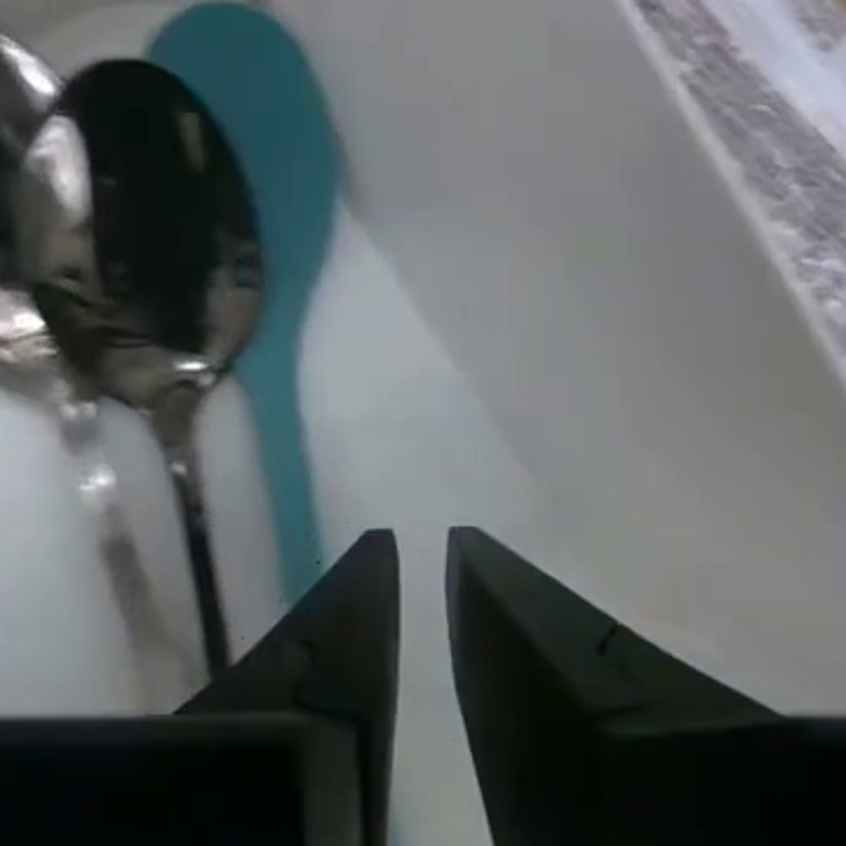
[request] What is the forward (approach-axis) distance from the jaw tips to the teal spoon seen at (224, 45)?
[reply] 0.06 metres
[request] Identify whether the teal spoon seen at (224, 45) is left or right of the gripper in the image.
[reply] Left
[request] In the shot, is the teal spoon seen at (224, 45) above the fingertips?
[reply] Yes
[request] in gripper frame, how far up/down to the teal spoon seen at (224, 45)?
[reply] 0.07 metres up
